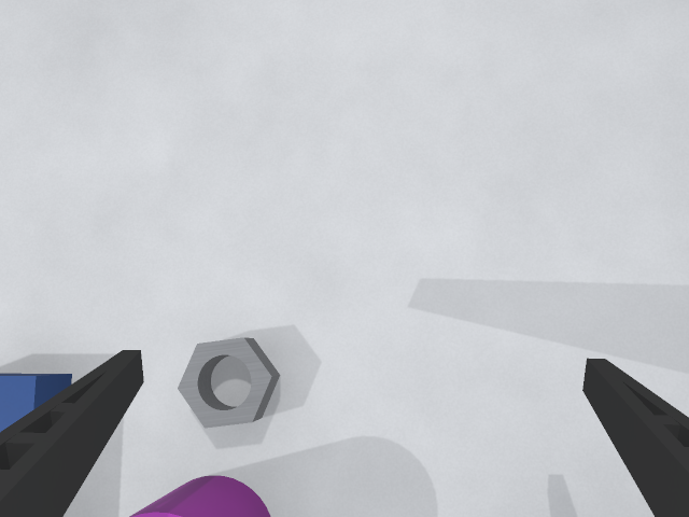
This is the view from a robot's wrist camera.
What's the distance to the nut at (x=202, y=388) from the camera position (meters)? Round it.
~0.20 meters
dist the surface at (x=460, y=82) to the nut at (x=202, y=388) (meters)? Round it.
~0.13 meters
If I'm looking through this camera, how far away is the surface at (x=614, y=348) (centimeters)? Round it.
~20 centimeters
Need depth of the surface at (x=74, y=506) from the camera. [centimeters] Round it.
~21 centimeters
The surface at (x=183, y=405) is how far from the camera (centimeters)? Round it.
~21 centimeters
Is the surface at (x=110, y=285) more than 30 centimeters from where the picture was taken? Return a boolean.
False
